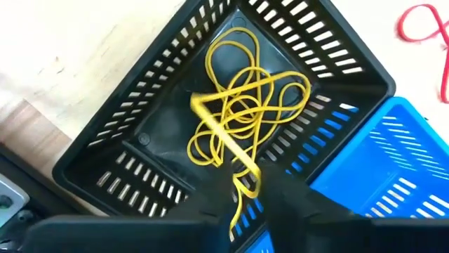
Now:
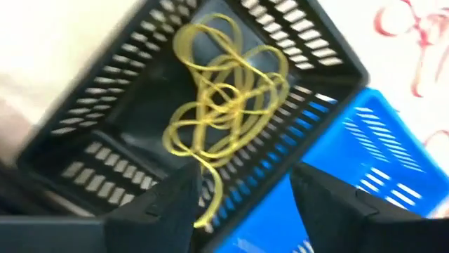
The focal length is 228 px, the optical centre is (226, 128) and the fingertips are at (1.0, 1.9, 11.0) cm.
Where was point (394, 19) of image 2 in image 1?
[417, 24]
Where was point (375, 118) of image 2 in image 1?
[401, 126]
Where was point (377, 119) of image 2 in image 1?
[402, 127]
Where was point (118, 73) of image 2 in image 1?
[146, 87]
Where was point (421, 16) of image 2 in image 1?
[445, 21]
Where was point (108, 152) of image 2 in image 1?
[135, 162]
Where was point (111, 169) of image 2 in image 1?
[138, 179]
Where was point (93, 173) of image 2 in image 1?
[121, 182]
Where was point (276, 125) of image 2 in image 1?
[297, 134]
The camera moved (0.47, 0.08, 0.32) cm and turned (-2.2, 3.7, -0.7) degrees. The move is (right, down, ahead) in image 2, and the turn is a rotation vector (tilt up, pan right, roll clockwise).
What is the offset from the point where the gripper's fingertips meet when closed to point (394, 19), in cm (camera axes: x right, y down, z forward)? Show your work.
In image 1: (417, 24)
Lens distortion: small
Without the rotation = (417, 24) rotated by (2.2, -3.7, 0.7) degrees = (397, 21)
Shift in x = 397 - 394 = 3 px, too small to triangulate
Depth ≈ 17.3 cm
Right of the camera ≈ 12.9 cm
Down from the camera ≈ -8.4 cm
Offset = (right, down, depth) - fingertips = (12.9, -8.4, 17.3) - (1.0, 1.9, 11.0) = (11.9, -10.3, 6.3) cm
Is that point where the fingertips would close? no
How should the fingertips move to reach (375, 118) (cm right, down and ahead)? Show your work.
In image 1: (401, 126)
Lens distortion: small
Without the rotation = (401, 126) rotated by (2.2, -3.7, 0.7) degrees = (379, 119)
Shift in x = 379 - 375 = 4 px, too small to triangulate
Depth ≈ 14.4 cm
Right of the camera = (x - centre x) · depth / focal length = (375 - 226) · 14.4 / 228 = 9.4 cm
Down from the camera = (y - centre y) · depth / focal length = (118 - 128) · 14.4 / 228 = -0.6 cm
Offset = (right, down, depth) - fingertips = (9.4, -0.6, 14.4) - (1.0, 1.9, 11.0) = (8.4, -2.5, 3.4) cm
Is that point where the fingertips would close? no
